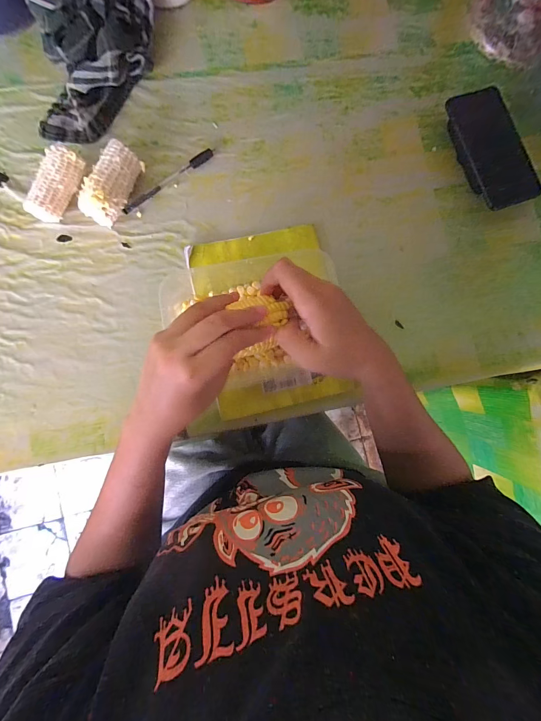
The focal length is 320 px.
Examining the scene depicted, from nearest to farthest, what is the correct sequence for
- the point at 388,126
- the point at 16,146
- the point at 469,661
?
the point at 469,661 → the point at 16,146 → the point at 388,126

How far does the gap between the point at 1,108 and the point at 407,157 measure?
0.507 metres

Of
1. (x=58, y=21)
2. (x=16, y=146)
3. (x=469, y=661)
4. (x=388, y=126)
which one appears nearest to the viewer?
(x=469, y=661)

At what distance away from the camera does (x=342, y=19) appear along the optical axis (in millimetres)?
437

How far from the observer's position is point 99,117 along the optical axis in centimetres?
38.2

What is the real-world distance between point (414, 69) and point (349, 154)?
6.36 inches

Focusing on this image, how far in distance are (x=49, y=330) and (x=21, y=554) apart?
1.117m

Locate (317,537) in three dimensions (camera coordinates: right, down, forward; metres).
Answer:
(0.036, 0.135, 0.246)

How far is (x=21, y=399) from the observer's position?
35.7 cm

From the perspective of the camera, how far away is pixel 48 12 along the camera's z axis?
1.098 ft

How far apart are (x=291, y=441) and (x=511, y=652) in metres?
0.333

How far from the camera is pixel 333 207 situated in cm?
41.2

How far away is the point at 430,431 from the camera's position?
34.3cm

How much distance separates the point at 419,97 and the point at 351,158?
0.133 metres

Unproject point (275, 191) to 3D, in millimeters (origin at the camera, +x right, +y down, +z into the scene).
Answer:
(6, -215, 410)

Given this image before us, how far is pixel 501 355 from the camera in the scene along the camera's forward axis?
407 millimetres

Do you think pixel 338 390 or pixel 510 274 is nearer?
pixel 338 390

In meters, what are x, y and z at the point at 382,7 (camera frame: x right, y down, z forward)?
(0.156, -0.492, 0.448)

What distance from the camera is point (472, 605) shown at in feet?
0.995

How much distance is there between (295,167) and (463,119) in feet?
0.752

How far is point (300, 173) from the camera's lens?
41.4 cm

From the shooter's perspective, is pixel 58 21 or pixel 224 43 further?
pixel 224 43

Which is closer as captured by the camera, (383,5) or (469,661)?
(469,661)
